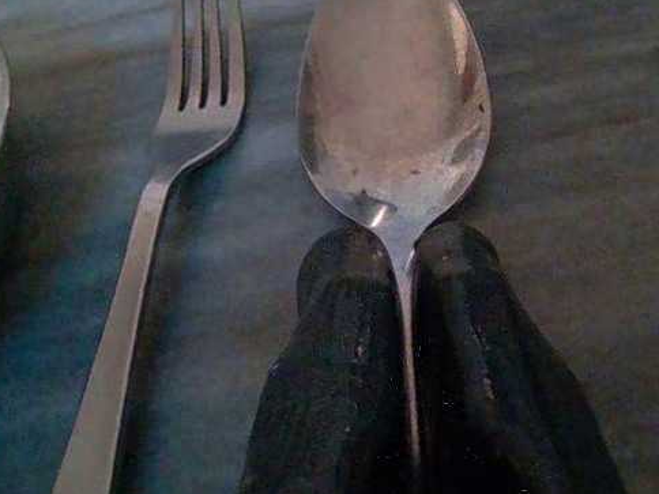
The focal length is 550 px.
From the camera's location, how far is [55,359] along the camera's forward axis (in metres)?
0.11

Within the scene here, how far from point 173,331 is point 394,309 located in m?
0.05

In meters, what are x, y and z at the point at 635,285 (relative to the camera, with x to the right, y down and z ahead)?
(0.054, 0.007, 0.096)

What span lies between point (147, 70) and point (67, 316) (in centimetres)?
7.3

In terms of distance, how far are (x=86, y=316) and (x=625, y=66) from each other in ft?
0.42

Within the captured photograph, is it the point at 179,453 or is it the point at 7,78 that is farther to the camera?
the point at 7,78

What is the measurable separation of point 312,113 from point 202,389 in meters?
0.07

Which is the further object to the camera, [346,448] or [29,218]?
[29,218]

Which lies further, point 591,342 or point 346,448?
point 591,342

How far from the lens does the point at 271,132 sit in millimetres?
130

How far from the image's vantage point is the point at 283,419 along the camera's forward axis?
62mm

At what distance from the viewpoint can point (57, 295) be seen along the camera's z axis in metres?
0.12

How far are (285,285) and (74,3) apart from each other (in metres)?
0.14

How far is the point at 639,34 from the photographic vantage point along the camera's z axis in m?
0.12

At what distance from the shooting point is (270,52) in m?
0.14

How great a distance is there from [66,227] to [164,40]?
64 millimetres

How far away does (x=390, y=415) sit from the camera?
0.06m

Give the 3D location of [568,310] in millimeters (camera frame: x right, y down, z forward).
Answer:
(42, 11, 96)

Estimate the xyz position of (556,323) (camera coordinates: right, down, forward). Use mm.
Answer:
(40, 13, 95)

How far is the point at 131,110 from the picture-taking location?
14.6cm

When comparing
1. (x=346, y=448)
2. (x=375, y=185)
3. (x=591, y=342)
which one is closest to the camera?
(x=346, y=448)

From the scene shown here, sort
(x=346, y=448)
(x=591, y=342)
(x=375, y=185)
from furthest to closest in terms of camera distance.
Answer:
(x=375, y=185), (x=591, y=342), (x=346, y=448)

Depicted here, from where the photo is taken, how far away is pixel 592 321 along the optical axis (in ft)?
0.31
